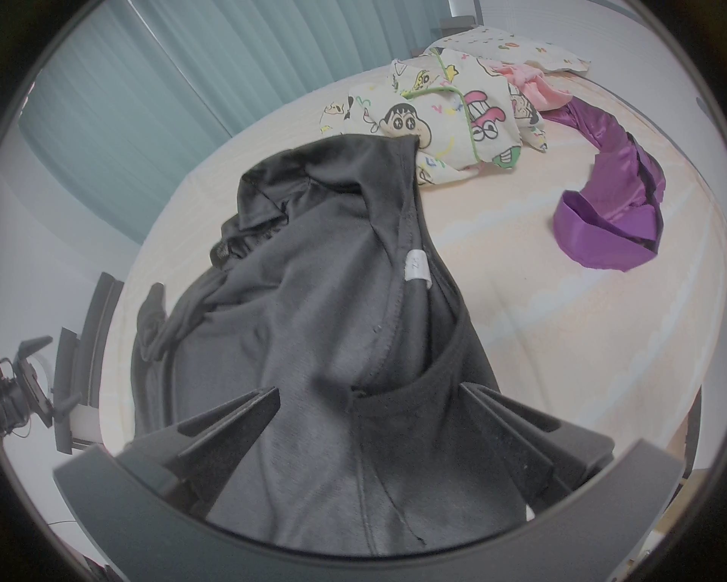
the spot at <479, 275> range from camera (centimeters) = 12.0
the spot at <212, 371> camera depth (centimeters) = 14.9
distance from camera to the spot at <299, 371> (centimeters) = 12.0
